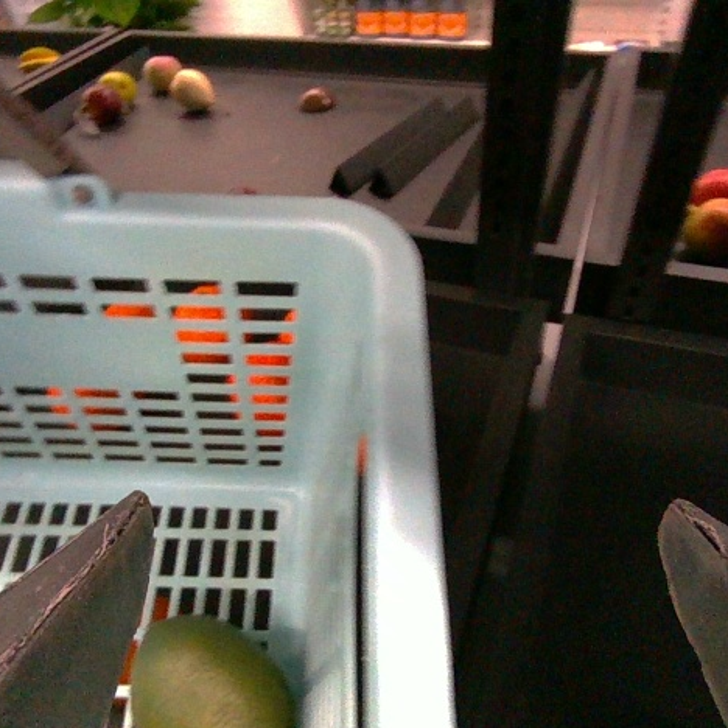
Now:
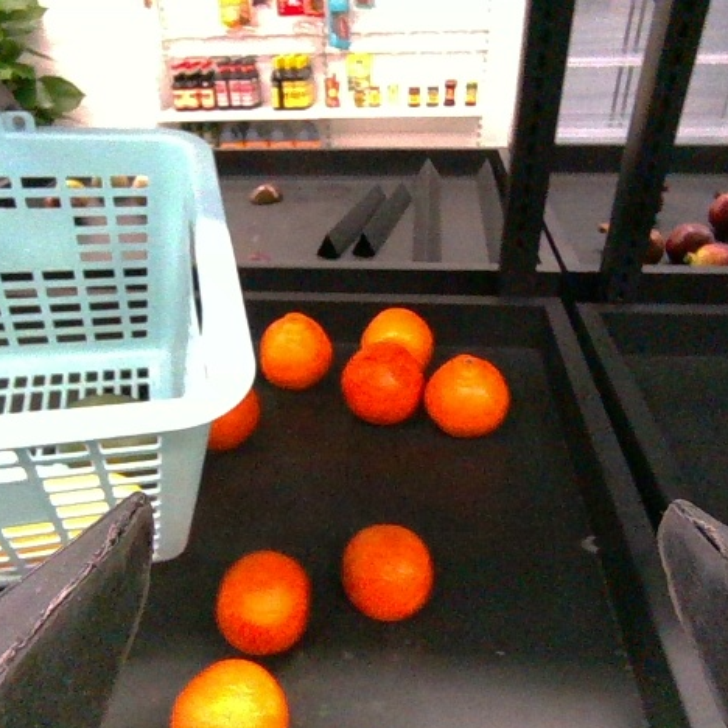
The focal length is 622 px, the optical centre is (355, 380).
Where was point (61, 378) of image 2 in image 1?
[158, 516]
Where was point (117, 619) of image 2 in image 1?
on the gripper
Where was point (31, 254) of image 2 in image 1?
[116, 370]
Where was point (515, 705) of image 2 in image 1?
out of view
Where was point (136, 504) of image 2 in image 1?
on the gripper
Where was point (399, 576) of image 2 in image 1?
out of view
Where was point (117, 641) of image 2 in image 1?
on the gripper
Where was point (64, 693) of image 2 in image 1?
on the gripper
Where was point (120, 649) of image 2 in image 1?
on the gripper
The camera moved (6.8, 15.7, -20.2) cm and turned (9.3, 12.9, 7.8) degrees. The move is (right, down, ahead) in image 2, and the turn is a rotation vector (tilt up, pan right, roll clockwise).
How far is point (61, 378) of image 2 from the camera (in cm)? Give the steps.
In image 1: (158, 516)
Lens distortion: small
With the camera's turn undone = (158, 516) rotated by (-9.3, -12.9, -7.8) degrees = (4, 689)
Disparity in y = 689 - 378 = 311 px
Pixels from centre = 689 - 380 = 309 px
Depth = (focal length * move down - pixels from centre * move ahead) / disparity = (622 * 15.7 - 309 * (-20.2)) / 311 = (9765.4 - (-6241.8)) / 311 = 16007.2 / 311 = 51.5 cm
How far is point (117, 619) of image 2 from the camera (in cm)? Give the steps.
In image 1: it moves with the camera, so can't triangulate
Depth: about 8.7 cm
